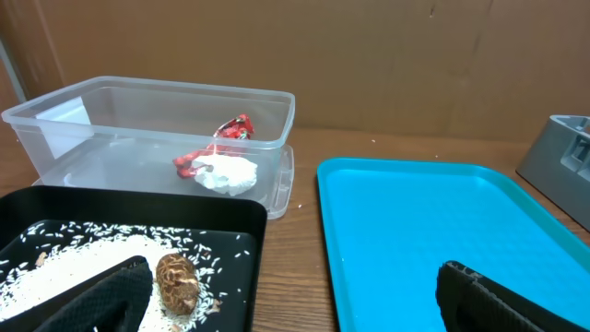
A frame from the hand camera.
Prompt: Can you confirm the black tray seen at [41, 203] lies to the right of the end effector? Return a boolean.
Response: False

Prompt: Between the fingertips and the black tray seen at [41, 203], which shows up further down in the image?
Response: The fingertips.

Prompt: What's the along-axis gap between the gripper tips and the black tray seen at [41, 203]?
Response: 20.0 cm.

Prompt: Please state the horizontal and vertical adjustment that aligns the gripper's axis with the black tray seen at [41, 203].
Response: 27.6 cm to the left, 10.4 cm down.

